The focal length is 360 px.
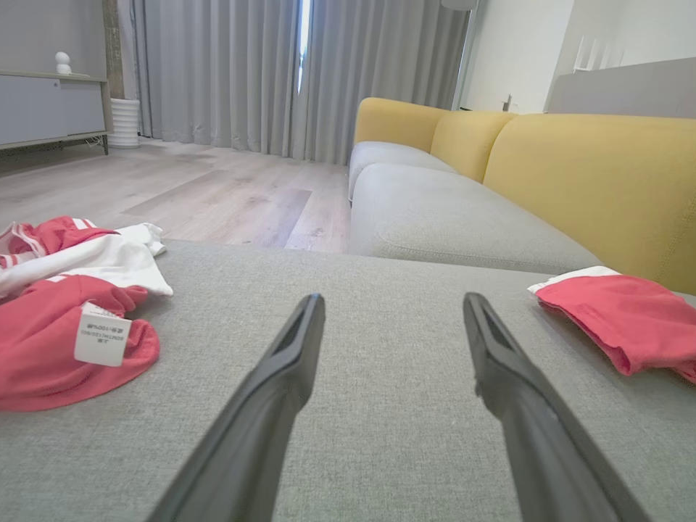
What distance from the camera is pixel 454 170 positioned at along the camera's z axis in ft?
6.391

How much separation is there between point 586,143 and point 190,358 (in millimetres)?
1117

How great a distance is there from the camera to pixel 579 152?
0.959 m

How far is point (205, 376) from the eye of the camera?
0.818ft

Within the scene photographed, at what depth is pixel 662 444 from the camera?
21.8 cm

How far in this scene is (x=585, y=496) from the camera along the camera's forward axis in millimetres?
47

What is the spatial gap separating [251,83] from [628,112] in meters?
3.231

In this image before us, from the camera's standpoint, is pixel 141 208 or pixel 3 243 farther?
pixel 141 208

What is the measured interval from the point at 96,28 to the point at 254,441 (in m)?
3.859

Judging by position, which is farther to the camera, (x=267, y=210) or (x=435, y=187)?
(x=267, y=210)

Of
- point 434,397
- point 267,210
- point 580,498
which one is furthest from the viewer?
point 267,210

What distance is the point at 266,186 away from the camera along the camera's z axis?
2451 mm

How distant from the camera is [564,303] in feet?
1.049

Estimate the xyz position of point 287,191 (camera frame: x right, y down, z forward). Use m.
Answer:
(-0.383, -0.447, 2.375)

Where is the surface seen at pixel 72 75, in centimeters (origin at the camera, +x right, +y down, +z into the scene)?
(-163.4, -110.2, 227.0)

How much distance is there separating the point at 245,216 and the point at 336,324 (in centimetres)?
159.7

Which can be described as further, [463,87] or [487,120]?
[463,87]

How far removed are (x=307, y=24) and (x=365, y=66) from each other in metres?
0.627

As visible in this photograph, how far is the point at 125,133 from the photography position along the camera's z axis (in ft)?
9.722

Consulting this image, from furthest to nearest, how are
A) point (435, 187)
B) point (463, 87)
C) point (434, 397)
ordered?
point (463, 87) → point (435, 187) → point (434, 397)

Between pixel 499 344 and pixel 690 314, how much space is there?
366 mm

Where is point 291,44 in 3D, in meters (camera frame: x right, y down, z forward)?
(-0.509, -2.001, 3.398)

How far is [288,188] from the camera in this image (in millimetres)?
2460
